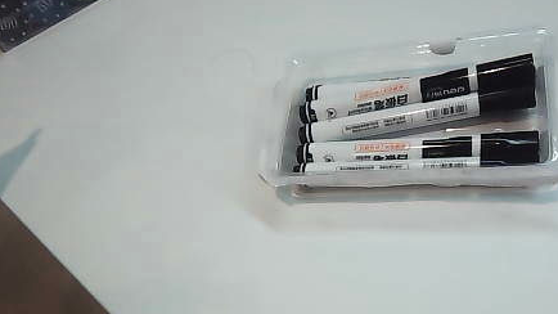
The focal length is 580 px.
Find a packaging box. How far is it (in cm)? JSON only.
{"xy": [291, 164], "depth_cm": 37.2}
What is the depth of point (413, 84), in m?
0.361
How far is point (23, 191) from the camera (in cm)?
45.8
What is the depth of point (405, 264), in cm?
33.7
